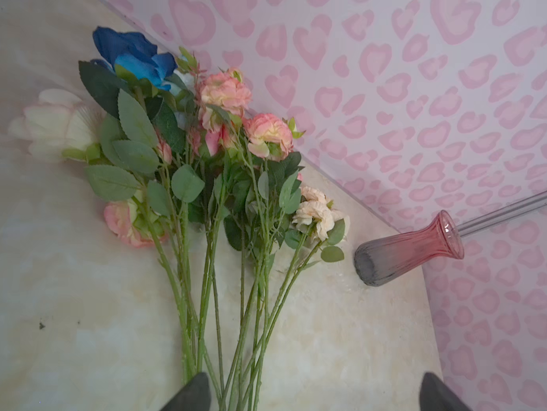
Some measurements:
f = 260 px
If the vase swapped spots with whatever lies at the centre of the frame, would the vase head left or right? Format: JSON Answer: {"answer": "left"}
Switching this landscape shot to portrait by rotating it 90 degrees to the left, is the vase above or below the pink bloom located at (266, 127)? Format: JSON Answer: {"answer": "above"}
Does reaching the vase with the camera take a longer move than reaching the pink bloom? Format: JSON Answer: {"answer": "yes"}
